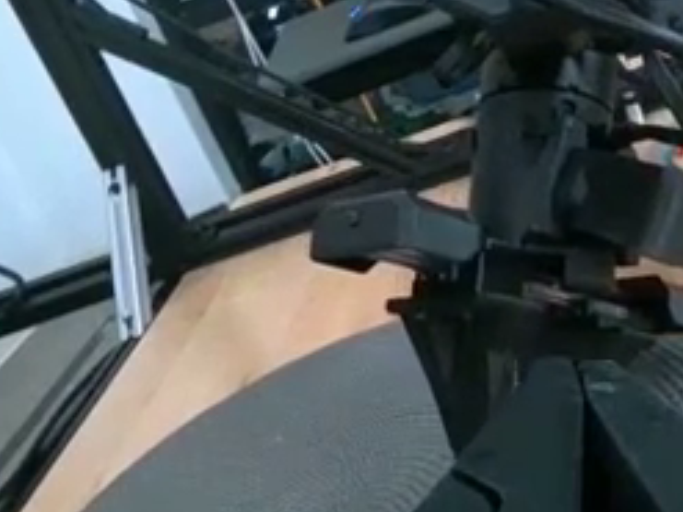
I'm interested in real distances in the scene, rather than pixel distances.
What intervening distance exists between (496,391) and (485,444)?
0.819ft

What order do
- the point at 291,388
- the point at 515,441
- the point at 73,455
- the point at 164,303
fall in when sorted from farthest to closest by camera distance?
1. the point at 164,303
2. the point at 73,455
3. the point at 291,388
4. the point at 515,441

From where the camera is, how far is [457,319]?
1.082 feet

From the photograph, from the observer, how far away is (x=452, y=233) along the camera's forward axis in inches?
11.54

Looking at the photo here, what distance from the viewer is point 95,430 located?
594mm

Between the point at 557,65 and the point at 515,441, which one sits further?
the point at 557,65

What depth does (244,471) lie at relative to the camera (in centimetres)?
46.7

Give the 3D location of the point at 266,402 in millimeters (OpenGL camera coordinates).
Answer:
(-40, -83, -527)

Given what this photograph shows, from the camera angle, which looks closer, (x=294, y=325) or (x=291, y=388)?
(x=291, y=388)

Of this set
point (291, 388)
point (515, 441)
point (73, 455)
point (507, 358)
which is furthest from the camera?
point (73, 455)

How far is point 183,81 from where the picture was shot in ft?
2.511

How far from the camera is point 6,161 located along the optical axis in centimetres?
333.0

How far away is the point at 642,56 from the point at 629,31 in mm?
42

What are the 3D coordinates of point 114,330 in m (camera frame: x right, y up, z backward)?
(-0.174, -0.059, -0.750)

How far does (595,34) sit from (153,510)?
321mm

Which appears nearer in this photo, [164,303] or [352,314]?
[352,314]

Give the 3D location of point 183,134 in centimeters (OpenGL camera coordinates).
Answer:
(-51.6, 41.2, -317.4)

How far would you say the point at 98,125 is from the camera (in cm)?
77.9

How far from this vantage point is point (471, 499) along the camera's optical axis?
0.069m

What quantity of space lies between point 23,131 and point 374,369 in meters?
3.118

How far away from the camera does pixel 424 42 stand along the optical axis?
1153mm

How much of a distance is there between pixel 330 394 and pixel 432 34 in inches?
29.45

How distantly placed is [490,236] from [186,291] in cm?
47.5
